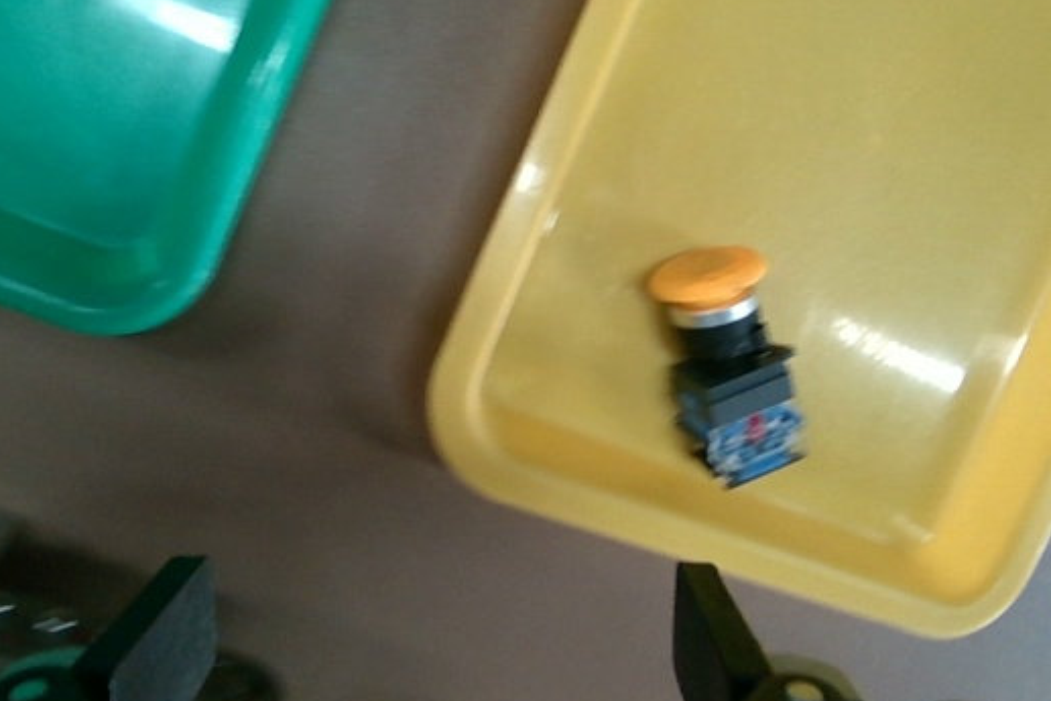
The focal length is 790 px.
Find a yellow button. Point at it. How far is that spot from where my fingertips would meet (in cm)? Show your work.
Where the fingertips would meet: at (451, 582), depth ≈ 16.4 cm
Yellow button: at (704, 281), depth ≈ 25.7 cm
Forward = object depth - fingertip depth = 25.7 - 16.4 = 9.3 cm
Right of the fingertips ≈ 7.6 cm
Down from the fingertips ≈ -6.5 cm
Total distance = √(forward² + right² + down²) = √(9.3² + 7.6² + (-6.5)²) = 13.7 cm
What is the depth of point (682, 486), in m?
0.29
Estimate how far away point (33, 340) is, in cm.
23.5
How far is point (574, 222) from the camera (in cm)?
27.2
